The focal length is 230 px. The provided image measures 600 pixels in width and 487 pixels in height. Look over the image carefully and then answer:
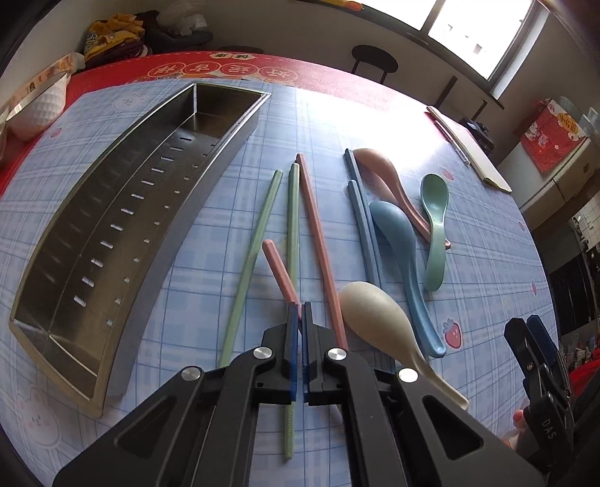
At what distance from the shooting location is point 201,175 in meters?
0.126

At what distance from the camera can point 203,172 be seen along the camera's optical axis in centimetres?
12.7

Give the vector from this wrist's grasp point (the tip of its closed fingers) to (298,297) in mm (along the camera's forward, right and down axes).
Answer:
(18, 1, -3)

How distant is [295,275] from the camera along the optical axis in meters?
0.153

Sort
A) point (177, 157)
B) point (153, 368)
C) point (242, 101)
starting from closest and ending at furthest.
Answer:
point (153, 368) → point (177, 157) → point (242, 101)

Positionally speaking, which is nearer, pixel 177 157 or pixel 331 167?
pixel 177 157

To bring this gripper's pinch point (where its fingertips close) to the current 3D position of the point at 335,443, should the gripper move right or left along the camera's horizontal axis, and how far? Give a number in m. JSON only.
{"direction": "right", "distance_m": 0.023}

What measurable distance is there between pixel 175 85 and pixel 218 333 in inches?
13.97

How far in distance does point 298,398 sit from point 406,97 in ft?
2.145

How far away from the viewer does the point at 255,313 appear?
0.137m

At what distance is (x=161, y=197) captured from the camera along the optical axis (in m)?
0.157

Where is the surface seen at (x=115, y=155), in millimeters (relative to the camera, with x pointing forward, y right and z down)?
(126, -141, -73)

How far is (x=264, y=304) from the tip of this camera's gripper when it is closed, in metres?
0.023

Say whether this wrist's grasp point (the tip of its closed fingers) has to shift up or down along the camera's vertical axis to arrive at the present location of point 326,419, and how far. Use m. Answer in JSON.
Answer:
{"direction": "down", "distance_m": 0.070}

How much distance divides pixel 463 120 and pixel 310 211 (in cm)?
140.8

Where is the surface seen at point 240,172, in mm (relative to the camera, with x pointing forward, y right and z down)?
(188, -50, -66)

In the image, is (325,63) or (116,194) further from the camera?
(325,63)

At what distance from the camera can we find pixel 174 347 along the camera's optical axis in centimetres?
11.3

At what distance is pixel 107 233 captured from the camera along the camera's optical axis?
13.1 centimetres

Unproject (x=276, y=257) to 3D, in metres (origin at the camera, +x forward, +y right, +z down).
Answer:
(0.142, -0.013, 0.005)

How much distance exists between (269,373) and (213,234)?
0.111 meters

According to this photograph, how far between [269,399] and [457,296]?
204mm

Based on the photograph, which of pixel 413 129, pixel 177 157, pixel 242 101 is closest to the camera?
pixel 177 157

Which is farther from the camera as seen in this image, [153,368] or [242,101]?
[242,101]

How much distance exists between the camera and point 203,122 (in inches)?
8.35

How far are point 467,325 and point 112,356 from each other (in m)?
0.266

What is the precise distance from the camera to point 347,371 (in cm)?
6.5
